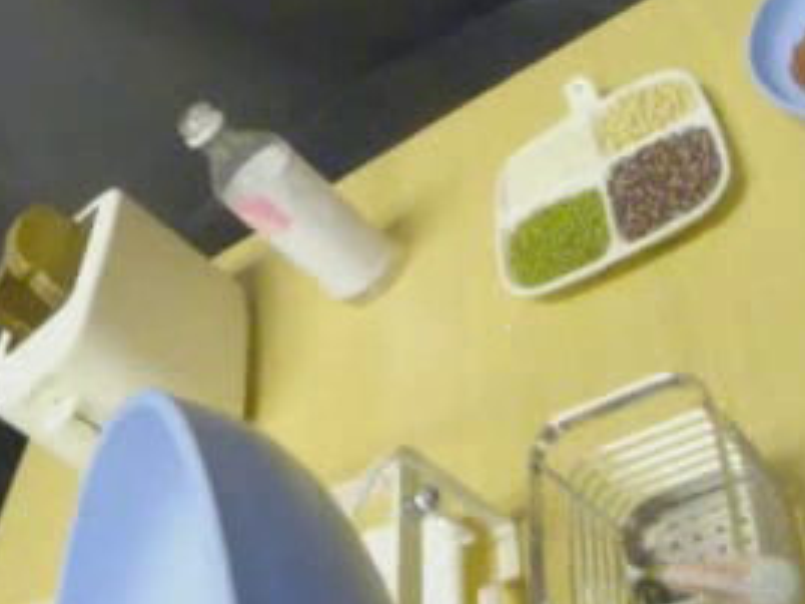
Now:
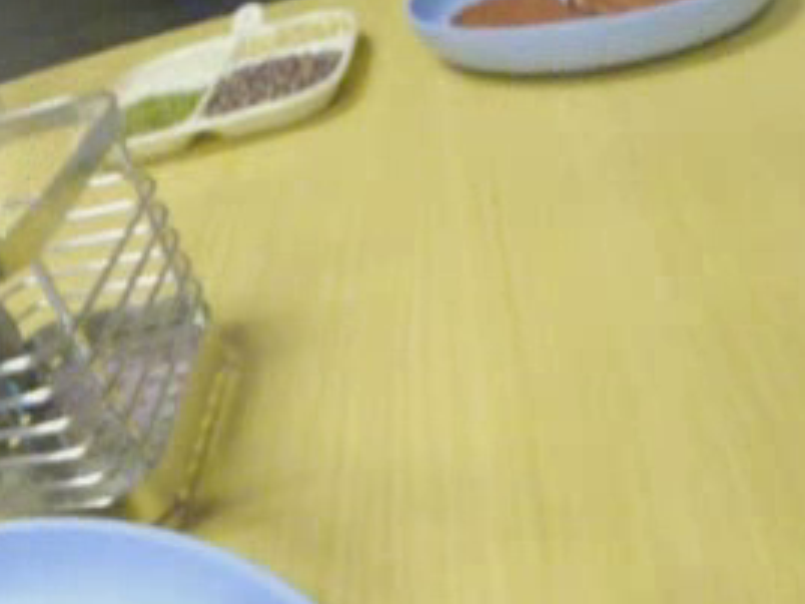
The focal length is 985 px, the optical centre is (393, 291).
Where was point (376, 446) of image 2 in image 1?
out of view
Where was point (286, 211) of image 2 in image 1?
[753, 327]
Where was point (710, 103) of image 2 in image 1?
out of view
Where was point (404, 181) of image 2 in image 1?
out of view
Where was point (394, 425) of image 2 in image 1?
out of view
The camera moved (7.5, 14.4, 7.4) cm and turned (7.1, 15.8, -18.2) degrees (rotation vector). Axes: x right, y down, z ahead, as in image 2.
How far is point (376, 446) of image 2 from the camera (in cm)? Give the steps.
In image 1: out of view, so can't triangulate
Depth by eye ≈ 25.7 cm
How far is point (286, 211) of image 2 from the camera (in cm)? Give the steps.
In image 1: (753, 327)
Lens distortion: too large to triangulate
Depth by eye ≈ 38.8 cm
